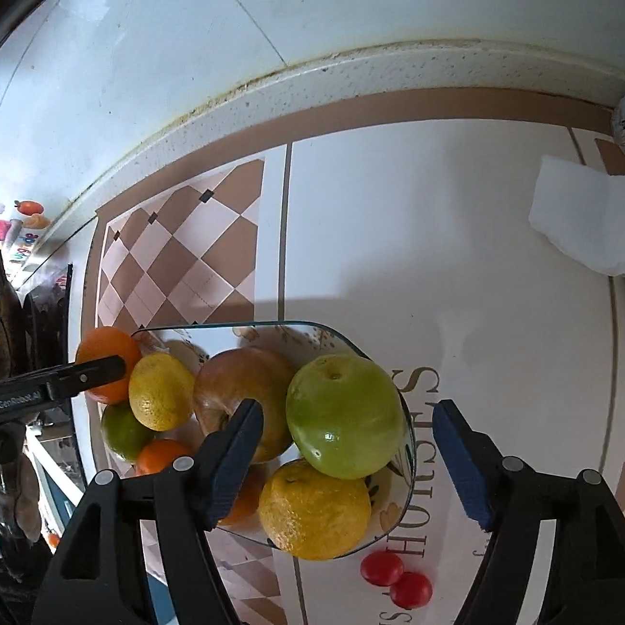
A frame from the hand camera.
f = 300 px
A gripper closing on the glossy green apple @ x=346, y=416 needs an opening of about 2 in.
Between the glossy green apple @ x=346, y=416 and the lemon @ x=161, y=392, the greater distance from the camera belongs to the lemon.
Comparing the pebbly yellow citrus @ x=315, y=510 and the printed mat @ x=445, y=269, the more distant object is the printed mat.
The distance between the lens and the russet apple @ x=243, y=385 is 5 in.
